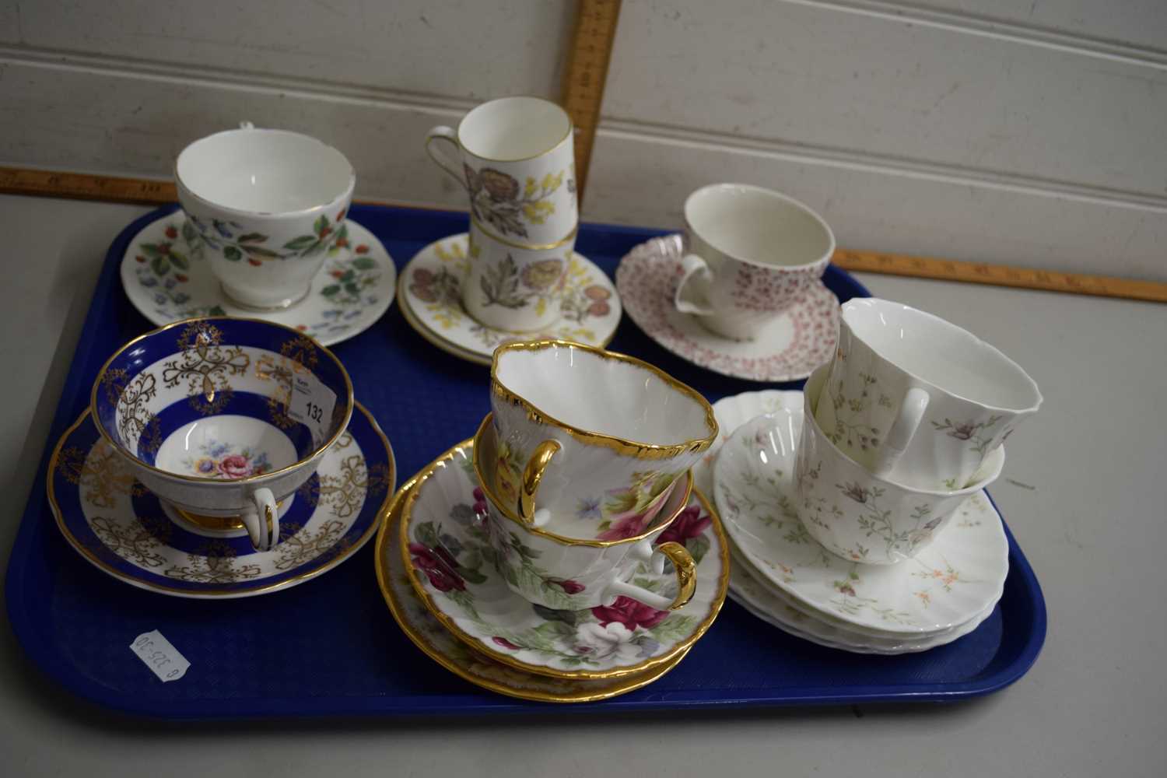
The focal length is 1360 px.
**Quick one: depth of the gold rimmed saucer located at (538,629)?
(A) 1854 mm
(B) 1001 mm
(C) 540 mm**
C

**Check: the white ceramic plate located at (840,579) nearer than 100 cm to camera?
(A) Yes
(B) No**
A

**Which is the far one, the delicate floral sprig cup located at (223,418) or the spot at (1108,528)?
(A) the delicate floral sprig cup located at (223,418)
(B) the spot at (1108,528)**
B

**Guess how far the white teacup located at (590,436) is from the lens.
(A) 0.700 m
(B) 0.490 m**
B

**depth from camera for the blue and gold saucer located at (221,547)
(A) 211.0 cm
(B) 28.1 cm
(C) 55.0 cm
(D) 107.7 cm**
C

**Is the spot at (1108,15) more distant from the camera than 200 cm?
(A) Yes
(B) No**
B

